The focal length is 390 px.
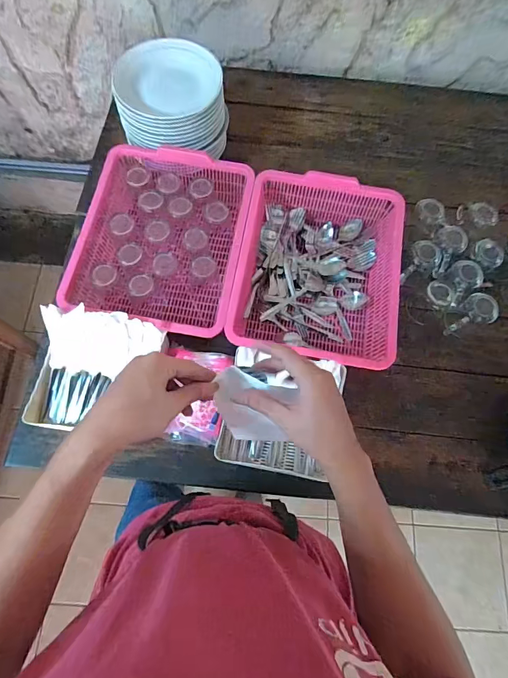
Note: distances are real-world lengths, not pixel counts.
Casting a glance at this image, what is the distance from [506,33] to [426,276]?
67.5 cm

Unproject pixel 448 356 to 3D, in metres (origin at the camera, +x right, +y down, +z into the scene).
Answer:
(0.396, 0.036, 0.791)

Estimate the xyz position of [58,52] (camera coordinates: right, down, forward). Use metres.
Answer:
(-0.562, -0.823, 1.119)

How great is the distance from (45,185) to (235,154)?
107.0 centimetres

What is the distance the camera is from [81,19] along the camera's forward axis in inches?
40.81

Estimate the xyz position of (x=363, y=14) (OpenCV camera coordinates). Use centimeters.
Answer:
(26.4, -78.2, 93.7)

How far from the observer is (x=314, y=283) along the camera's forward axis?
0.822 m

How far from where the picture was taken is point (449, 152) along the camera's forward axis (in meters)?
0.987

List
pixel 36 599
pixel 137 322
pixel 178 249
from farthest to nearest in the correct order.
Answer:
pixel 178 249 > pixel 137 322 > pixel 36 599

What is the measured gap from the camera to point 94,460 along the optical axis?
1.134 feet

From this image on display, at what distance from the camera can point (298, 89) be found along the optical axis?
1063 millimetres

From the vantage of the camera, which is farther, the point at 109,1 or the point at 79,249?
the point at 109,1

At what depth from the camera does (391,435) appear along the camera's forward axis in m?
0.754

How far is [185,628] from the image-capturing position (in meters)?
0.245

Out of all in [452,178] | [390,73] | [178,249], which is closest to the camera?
[178,249]

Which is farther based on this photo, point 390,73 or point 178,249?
point 390,73

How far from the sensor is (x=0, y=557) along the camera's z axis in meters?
0.310

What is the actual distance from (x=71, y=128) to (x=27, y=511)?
4.832ft

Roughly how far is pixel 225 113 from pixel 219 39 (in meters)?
0.351

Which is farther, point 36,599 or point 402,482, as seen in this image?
point 402,482

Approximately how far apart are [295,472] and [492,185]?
0.830 m

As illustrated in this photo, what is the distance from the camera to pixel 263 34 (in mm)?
1020

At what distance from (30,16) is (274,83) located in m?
0.670
